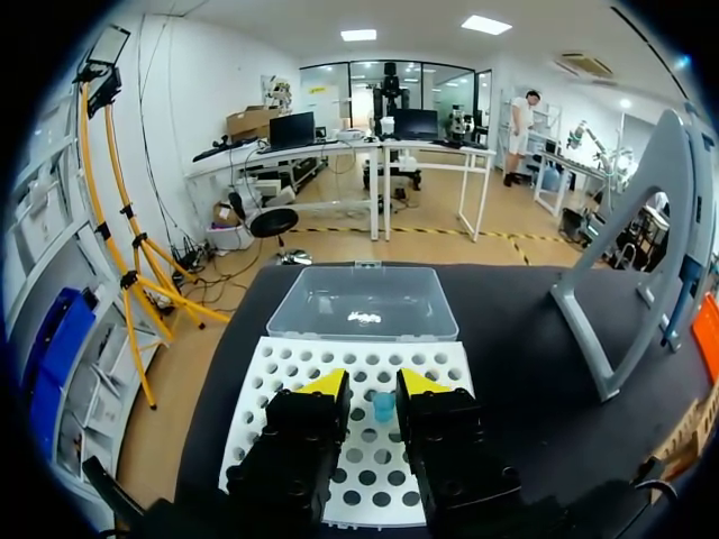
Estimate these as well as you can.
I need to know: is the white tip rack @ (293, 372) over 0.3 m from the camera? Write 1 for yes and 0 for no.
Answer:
0
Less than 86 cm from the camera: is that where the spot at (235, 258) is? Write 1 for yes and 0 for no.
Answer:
0
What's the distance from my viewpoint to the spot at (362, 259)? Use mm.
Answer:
The spot at (362, 259) sits about 1637 mm away.
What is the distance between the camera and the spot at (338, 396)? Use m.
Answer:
Somewhere near 0.085 m.
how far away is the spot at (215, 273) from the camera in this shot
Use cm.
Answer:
The camera is 158.1 cm from the spot at (215, 273).
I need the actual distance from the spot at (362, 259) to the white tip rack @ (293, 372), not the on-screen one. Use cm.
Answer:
Just about 152.2 cm.
